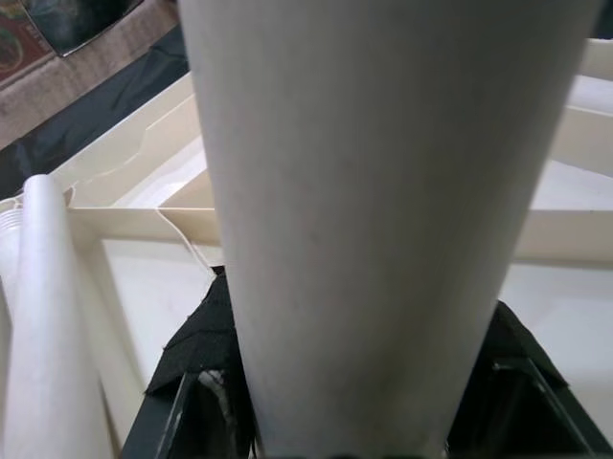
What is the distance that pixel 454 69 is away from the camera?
3.9 cm

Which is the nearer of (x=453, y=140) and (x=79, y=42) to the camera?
(x=453, y=140)

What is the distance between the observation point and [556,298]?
0.163m

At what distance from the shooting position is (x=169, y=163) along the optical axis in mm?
333

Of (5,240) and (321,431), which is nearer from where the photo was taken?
(321,431)

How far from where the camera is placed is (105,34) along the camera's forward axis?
86.3 centimetres

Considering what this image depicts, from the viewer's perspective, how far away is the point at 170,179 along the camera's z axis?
31.4cm

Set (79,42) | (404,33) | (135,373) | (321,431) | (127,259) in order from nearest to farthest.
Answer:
(404,33)
(321,431)
(135,373)
(127,259)
(79,42)

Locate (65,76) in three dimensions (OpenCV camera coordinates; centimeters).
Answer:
(-55.0, -34.8, 85.8)

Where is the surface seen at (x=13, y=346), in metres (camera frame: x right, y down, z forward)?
(-0.143, 0.054, 0.185)

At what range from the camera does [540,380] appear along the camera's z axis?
0.199 ft

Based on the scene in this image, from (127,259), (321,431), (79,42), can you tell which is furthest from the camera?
(79,42)

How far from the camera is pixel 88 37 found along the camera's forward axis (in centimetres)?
85.1

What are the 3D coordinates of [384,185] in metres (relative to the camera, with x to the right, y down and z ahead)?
(0.008, -0.005, 0.045)

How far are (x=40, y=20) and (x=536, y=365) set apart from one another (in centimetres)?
106.6

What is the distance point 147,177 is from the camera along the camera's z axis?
0.330 meters

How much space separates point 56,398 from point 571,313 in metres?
0.210

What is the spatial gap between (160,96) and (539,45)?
391 millimetres

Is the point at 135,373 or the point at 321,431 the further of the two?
the point at 135,373

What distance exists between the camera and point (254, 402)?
0.064 metres

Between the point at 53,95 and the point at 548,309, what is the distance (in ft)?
3.386

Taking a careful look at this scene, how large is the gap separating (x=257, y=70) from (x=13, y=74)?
3.438 feet
